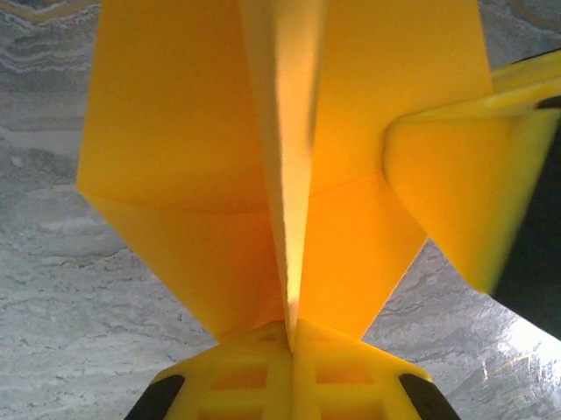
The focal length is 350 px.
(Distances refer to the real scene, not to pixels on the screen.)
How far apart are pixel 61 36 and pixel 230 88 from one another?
0.143 feet

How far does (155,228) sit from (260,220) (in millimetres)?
30

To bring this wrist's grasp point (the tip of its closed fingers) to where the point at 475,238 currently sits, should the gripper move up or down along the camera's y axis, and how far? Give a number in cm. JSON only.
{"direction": "up", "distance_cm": 3.0}

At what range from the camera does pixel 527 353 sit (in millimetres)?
182

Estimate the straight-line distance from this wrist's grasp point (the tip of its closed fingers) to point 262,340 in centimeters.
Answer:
1.8

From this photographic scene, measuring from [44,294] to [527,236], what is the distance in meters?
0.13

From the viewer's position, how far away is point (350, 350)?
2.82 inches

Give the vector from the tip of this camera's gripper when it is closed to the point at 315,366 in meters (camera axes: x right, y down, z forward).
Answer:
(0.005, -0.004, -0.025)

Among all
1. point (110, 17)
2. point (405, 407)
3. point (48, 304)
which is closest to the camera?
point (405, 407)

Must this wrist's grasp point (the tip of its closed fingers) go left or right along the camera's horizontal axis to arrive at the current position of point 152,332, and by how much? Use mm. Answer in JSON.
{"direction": "left", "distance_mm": 48}

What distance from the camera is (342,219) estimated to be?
0.320 feet

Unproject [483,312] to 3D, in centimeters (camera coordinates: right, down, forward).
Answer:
(9.4, 4.8, 16.1)

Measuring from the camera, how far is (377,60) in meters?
0.08

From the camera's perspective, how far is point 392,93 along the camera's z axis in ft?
0.28

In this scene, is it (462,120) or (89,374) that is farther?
(89,374)

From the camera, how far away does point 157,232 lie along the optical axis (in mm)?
98

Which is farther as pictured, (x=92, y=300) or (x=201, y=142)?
(x=92, y=300)

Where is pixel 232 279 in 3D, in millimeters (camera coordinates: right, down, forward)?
(-15, 20, 98)

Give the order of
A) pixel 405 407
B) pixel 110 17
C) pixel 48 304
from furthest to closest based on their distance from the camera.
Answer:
pixel 48 304
pixel 110 17
pixel 405 407

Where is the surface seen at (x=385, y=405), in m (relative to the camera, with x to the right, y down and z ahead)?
(0.016, 0.032, 0.056)

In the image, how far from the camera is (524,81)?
0.256 ft

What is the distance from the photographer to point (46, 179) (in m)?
0.09

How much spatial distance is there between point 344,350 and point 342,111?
0.06m

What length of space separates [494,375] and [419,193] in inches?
6.36

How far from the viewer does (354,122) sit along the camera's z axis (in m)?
0.09

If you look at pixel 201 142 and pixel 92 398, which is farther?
pixel 92 398

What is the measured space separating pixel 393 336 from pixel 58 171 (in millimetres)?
141
